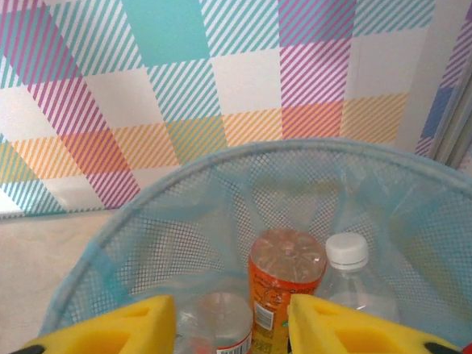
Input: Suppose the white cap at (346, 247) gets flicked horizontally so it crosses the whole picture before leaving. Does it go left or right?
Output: left
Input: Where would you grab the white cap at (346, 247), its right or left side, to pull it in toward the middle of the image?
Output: left
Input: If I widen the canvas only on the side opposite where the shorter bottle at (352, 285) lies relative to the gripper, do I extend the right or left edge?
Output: left
